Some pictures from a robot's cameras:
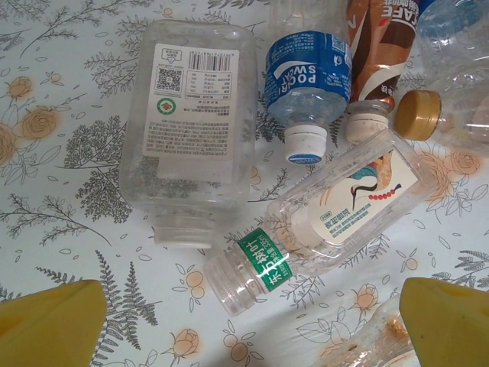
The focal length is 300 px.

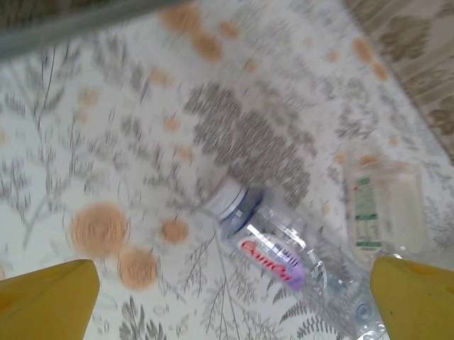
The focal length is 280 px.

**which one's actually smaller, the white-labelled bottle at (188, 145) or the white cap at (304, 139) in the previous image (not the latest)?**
The white cap.

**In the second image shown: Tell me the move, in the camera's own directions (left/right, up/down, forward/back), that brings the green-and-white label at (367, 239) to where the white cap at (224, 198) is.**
Left 13.8 cm, up 4.6 cm and back 6.0 cm.

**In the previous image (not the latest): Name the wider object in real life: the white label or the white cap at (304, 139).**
The white label.

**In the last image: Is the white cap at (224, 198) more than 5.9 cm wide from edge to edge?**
Nope.

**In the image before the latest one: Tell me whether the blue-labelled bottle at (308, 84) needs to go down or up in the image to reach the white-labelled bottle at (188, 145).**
Down.

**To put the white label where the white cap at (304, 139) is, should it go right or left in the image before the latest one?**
Right.

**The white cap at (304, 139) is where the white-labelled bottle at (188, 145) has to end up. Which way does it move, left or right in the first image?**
Right.

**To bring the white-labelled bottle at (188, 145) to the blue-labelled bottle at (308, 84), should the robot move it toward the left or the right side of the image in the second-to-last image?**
Right.

